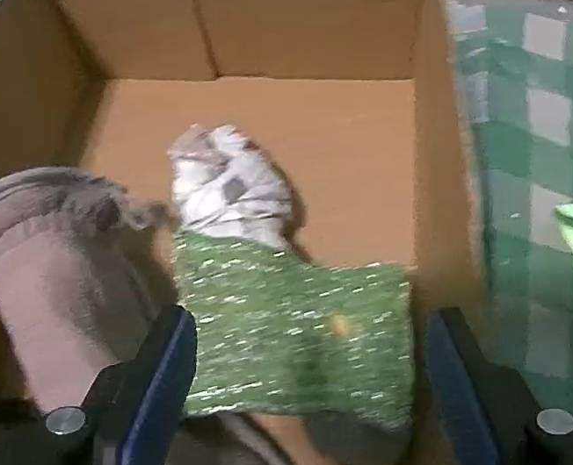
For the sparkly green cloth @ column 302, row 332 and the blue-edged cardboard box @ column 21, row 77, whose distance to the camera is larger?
blue-edged cardboard box

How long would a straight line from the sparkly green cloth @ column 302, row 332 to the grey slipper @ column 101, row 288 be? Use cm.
8.3

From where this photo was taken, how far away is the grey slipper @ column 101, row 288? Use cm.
21.0

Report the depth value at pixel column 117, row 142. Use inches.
12.7

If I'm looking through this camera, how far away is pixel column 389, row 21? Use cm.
27.1

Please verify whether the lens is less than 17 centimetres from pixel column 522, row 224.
No.

